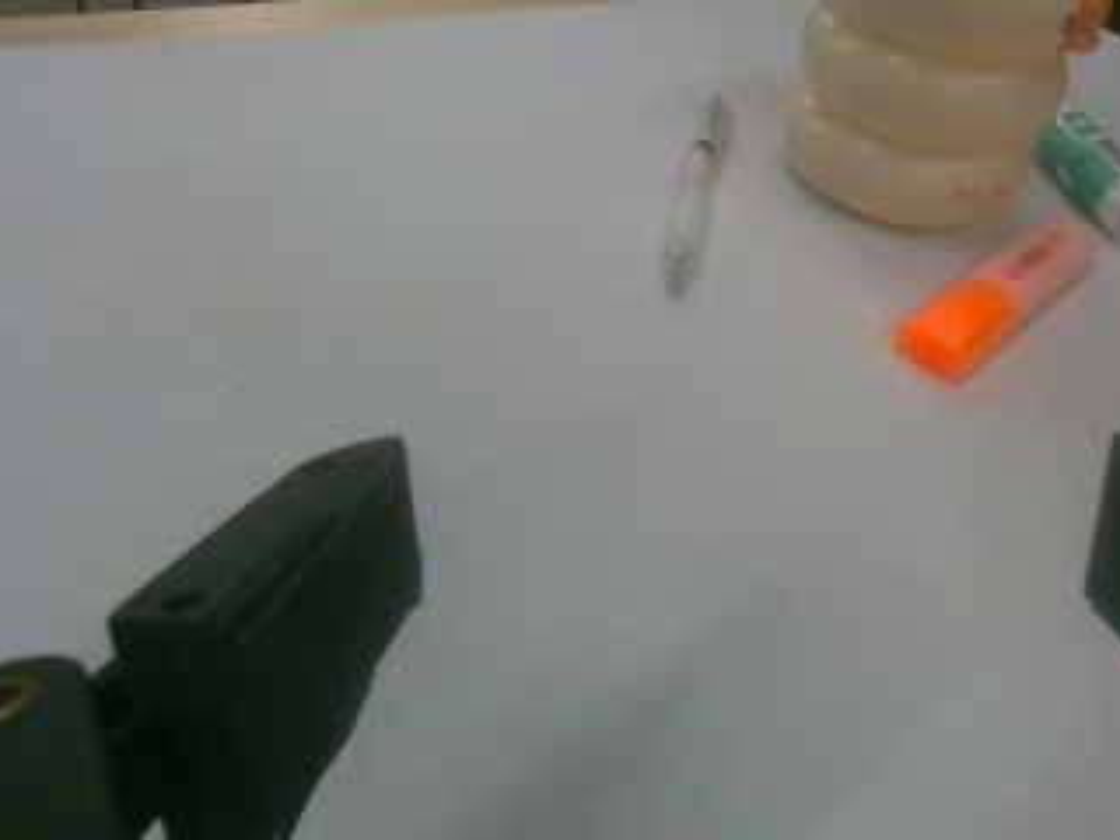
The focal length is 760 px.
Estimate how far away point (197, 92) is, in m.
0.301
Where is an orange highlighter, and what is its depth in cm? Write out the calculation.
Location: (953, 330)
Endpoints: (975, 268), (1023, 324)
Apparent size = √((1023 - 975)² + (324 - 268)²) = 74 px
True size ≈ 2.5 cm
Distance = focal length × true size / apparent size = 760 × 2.5 / 74 = 25.7 cm
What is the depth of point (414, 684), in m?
0.148
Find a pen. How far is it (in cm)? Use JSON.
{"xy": [708, 148], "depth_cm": 32.4}
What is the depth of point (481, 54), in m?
0.364
